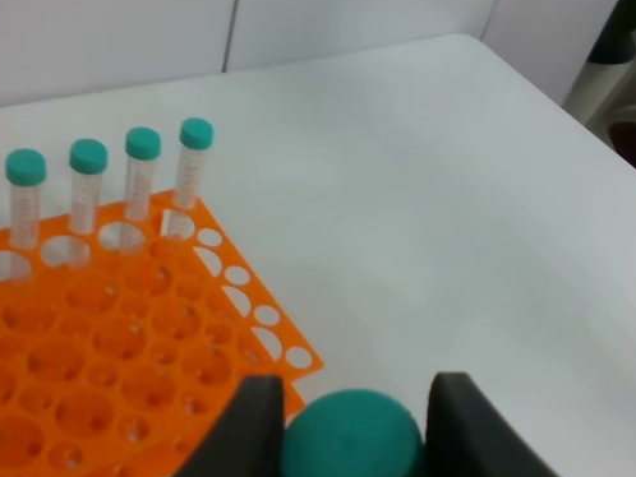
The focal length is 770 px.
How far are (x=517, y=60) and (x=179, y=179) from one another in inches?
25.53

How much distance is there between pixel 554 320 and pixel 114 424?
336 millimetres

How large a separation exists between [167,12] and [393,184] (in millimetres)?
225

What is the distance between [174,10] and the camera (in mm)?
606

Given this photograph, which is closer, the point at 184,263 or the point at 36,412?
the point at 36,412

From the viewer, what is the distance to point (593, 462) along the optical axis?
49.2cm

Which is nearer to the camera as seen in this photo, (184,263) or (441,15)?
(184,263)

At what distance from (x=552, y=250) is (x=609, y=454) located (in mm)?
190

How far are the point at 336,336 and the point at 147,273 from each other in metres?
0.130

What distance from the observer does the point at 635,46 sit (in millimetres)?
1414

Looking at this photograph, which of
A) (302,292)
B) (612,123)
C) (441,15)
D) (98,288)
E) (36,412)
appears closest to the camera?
(36,412)

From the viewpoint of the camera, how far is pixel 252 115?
661 mm

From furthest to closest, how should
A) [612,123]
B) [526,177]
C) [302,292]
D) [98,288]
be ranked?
[612,123], [526,177], [302,292], [98,288]

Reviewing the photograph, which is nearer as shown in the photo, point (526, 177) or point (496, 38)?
point (526, 177)

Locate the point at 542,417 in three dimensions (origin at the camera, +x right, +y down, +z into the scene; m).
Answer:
(0.147, 0.117, 0.507)

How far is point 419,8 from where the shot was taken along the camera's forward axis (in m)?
0.789

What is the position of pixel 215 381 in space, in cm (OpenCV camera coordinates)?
(-5.7, 8.0, 43.5)

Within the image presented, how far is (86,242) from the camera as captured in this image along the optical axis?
46.8 centimetres

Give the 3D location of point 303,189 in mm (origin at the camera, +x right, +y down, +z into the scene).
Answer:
(-12, -39, 611)

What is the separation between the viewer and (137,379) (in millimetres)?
420

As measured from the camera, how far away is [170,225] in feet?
1.654

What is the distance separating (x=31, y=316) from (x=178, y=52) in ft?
0.951

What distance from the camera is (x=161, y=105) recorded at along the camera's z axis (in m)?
0.637
